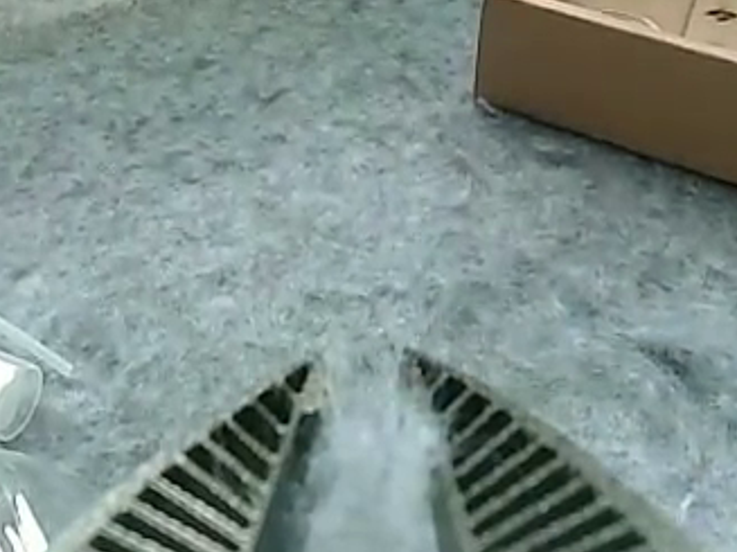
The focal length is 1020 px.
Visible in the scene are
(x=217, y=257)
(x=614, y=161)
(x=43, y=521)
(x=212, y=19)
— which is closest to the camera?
(x=43, y=521)

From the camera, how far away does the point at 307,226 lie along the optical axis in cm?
27.0

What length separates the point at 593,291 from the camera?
10.16 inches

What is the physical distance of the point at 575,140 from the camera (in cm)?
29.6

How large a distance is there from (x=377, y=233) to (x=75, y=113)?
0.10 meters

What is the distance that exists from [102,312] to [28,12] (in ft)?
0.43

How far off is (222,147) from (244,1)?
2.89 inches

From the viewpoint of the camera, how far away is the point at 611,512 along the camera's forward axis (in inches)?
3.93

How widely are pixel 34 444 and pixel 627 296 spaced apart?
0.14 metres

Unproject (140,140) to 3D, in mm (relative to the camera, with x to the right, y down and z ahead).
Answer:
(-65, -39, 291)

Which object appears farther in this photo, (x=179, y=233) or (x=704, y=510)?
(x=179, y=233)

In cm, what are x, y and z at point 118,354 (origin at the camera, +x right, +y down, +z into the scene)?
(-5.9, 1.8, 24.1)

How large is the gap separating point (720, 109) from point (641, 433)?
0.304ft

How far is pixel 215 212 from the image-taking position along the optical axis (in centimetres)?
27.3

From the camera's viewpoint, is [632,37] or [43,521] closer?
[43,521]

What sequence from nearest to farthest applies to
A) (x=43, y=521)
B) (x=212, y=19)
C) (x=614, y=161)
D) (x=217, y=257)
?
1. (x=43, y=521)
2. (x=217, y=257)
3. (x=614, y=161)
4. (x=212, y=19)

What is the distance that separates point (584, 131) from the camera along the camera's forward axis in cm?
29.4

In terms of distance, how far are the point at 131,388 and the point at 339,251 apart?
0.06 m

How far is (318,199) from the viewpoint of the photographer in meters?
0.28

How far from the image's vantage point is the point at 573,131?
0.977 ft

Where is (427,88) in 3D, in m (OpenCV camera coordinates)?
(0.018, -0.058, 0.310)

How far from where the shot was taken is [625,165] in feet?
0.95

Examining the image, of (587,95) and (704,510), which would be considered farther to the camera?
(587,95)
